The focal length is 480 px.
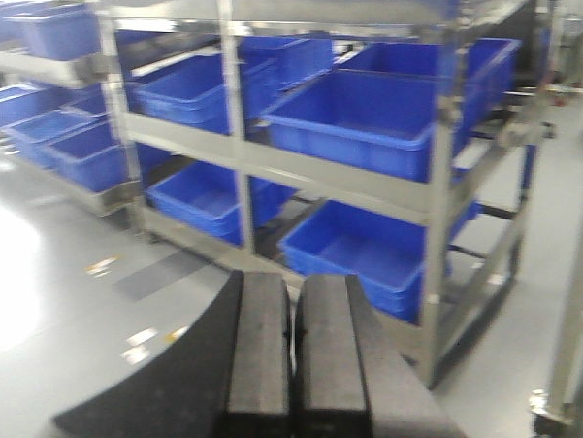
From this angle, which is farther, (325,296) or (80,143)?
(80,143)

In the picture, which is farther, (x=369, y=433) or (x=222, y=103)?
(x=222, y=103)

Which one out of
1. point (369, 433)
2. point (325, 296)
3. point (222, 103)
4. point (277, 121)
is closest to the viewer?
point (369, 433)

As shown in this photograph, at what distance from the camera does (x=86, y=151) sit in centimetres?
214.9

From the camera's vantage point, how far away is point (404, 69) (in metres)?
1.65

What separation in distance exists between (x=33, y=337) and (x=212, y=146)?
0.80 metres

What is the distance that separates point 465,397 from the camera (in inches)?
49.96

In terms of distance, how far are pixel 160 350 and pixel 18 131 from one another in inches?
60.53

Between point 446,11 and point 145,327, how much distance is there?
1206 millimetres

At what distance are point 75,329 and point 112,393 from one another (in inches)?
62.58

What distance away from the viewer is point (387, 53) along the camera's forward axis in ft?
5.45

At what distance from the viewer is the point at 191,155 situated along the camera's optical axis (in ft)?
5.22

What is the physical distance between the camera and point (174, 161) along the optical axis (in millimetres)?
2060

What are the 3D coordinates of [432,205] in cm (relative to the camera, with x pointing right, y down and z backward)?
(32.0, -3.1, -110.3)

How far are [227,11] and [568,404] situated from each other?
1263mm

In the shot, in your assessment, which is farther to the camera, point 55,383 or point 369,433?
point 55,383

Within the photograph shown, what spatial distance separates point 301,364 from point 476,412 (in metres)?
1.31

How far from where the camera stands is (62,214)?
2.22m

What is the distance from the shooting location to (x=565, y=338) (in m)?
1.06

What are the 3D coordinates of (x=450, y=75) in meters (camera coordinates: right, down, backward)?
(0.309, -0.279, -0.933)

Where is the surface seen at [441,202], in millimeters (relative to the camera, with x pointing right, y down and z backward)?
(337, -38, -1087)

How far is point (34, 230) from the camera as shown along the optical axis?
2074 millimetres

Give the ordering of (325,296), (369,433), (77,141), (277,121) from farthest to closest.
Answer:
(77,141) → (277,121) → (325,296) → (369,433)
